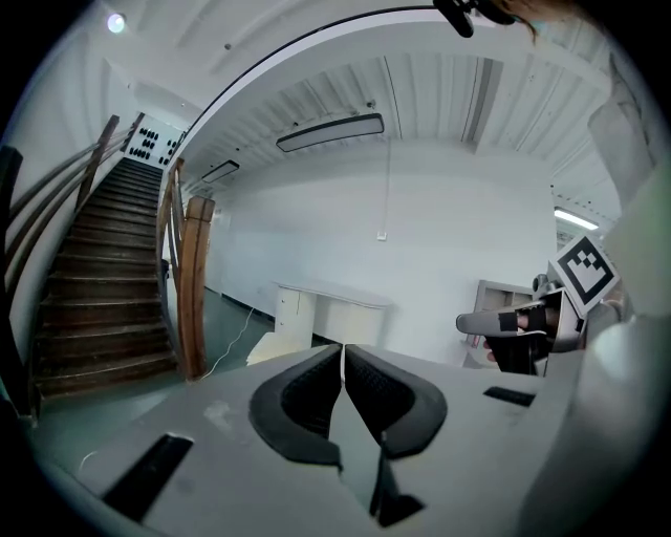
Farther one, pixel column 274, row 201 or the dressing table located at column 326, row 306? Looks like pixel column 274, row 201.
